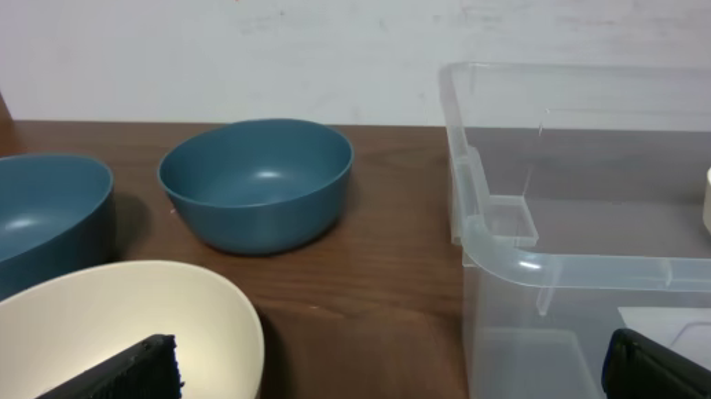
Looking at the blue bowl located at (256, 175), you'd find the gripper off to the right in this shot.
direction to move the blue bowl located at (256, 175) to reach the container located at (589, 146), left or right: right
